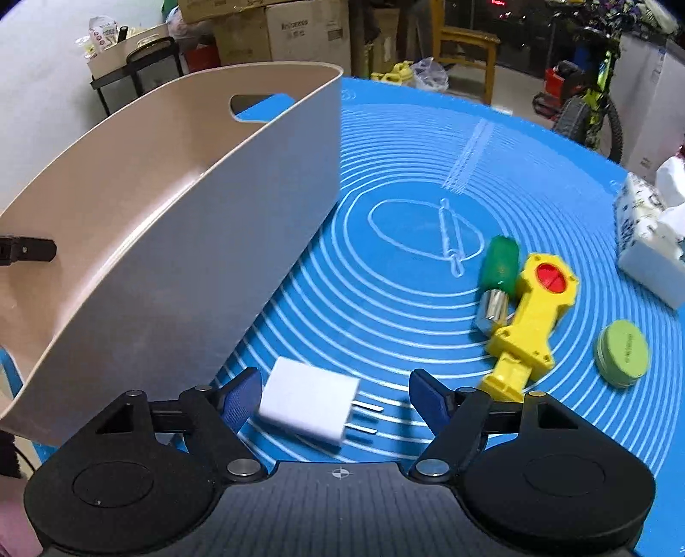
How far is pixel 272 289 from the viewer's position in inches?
8.12

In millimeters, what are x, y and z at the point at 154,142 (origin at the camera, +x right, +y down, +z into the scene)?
(-184, -157, 248)

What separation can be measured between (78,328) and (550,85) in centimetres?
218.1

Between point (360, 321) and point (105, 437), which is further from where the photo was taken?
point (360, 321)

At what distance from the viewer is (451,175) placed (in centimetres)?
29.2

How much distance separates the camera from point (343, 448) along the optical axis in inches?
6.32

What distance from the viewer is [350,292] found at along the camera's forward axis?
218mm

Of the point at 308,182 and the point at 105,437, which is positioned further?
the point at 308,182

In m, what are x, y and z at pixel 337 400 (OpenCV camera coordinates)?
(-0.002, 0.048, 0.153)

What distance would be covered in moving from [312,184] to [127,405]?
170 millimetres

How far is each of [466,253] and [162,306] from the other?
0.209 m

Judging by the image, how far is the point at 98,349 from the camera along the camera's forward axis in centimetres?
8.7

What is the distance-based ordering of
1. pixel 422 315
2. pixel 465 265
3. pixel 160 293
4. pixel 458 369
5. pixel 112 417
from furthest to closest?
pixel 465 265
pixel 422 315
pixel 458 369
pixel 160 293
pixel 112 417

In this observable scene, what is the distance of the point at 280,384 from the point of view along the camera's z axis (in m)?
0.160

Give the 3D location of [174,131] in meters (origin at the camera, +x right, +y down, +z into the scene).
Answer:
(-0.170, -0.175, 0.262)

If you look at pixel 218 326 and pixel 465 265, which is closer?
pixel 218 326

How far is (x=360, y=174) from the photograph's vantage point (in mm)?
297

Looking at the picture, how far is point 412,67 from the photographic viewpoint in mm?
1327

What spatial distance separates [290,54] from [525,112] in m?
1.508

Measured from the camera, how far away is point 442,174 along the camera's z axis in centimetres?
29.3

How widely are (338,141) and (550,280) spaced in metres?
0.178

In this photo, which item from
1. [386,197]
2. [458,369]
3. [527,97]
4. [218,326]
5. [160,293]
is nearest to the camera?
[160,293]

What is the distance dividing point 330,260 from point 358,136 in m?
0.201
